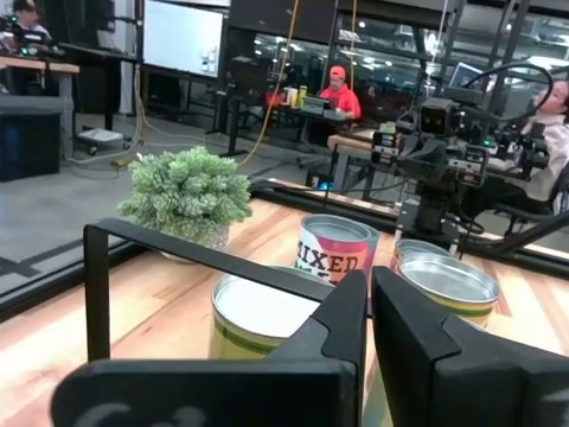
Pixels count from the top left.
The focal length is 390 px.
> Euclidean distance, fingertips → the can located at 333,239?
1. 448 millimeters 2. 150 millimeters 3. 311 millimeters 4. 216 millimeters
2
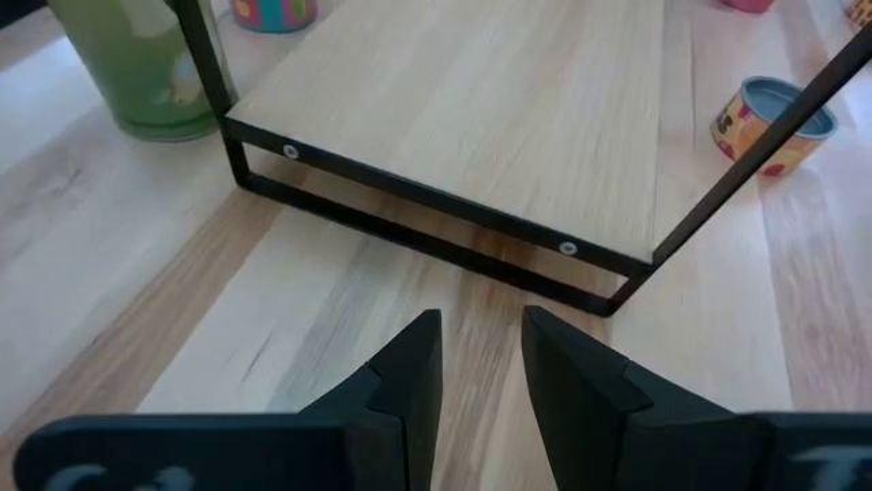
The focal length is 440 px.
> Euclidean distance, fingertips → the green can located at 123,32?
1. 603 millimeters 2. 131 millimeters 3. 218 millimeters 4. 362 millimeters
3
